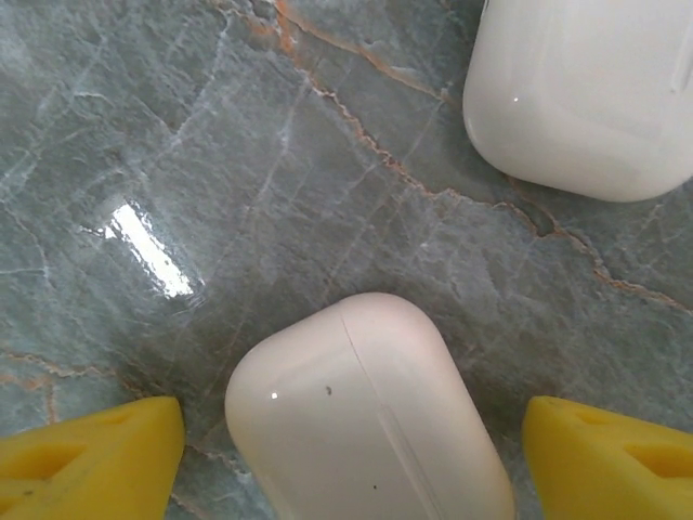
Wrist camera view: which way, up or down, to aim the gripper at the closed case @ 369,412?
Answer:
up
